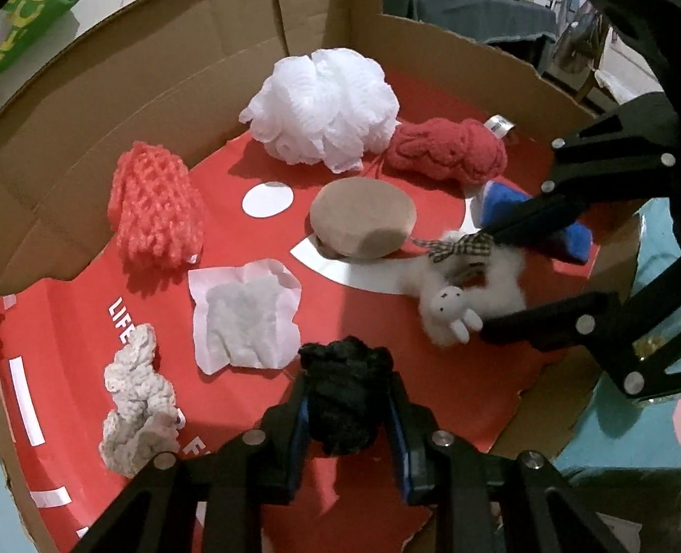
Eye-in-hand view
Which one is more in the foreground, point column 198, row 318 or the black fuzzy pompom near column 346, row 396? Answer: black fuzzy pompom near column 346, row 396
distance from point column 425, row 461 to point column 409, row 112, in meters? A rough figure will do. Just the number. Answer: 0.23
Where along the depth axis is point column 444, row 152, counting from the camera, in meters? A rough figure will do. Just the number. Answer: 0.16
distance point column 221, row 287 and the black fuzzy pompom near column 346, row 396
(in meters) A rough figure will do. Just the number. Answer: 0.08
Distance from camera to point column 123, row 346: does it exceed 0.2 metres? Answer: No
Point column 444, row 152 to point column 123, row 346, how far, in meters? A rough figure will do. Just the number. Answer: 0.22
